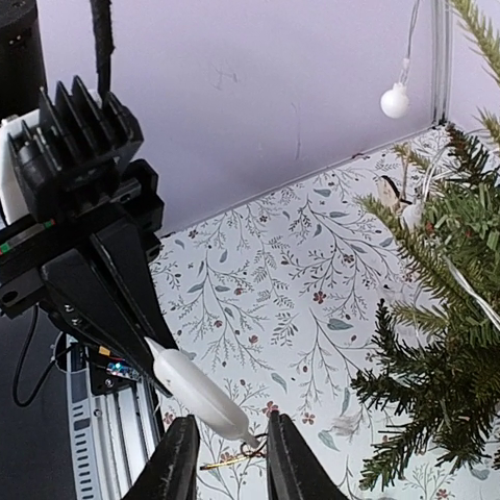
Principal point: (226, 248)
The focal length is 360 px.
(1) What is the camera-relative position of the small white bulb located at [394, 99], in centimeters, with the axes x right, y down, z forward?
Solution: 8.5, -7.5, 15.5
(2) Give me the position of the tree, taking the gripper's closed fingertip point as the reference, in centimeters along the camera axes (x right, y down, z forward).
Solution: 8.1, -6.0, -0.2
